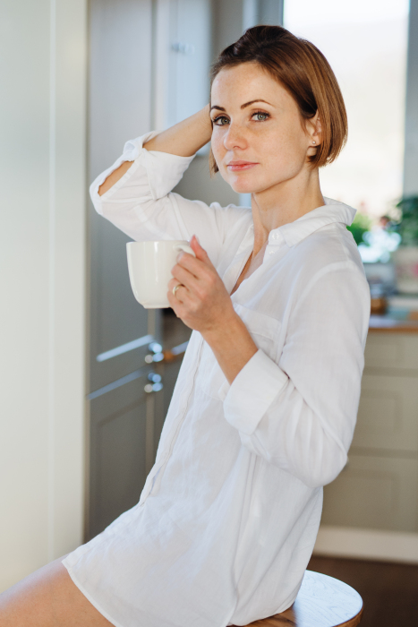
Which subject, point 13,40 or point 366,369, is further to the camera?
point 366,369

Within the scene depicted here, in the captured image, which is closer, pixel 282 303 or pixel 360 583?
pixel 282 303

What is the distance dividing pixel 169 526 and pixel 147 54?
138 centimetres

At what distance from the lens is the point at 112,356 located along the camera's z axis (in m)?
1.90

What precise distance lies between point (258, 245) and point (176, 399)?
0.29m

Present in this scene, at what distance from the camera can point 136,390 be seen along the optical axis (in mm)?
2074

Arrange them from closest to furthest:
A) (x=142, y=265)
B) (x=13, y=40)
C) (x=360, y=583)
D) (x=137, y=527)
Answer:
(x=142, y=265), (x=137, y=527), (x=13, y=40), (x=360, y=583)

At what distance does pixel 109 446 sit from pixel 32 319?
39cm

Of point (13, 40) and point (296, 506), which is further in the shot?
point (13, 40)

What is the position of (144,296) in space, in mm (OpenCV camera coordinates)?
(-84, -23, 995)

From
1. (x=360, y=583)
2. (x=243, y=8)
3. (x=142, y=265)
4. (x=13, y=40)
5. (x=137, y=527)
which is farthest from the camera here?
(x=243, y=8)

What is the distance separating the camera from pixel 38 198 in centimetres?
172

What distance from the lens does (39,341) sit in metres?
1.76

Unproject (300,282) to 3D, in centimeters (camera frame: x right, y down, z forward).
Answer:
(12, -4, 102)

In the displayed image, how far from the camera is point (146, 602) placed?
110 centimetres

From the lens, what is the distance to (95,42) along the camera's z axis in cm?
172

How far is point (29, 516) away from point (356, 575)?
1.47 meters

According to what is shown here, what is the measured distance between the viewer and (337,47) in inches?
144

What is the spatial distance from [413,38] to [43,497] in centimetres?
280

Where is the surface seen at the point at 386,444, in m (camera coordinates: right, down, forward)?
(0.67, 0.50, 2.93)

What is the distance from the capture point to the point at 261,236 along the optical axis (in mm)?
1275

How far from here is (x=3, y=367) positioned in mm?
1776

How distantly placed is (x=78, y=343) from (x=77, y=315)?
0.21ft
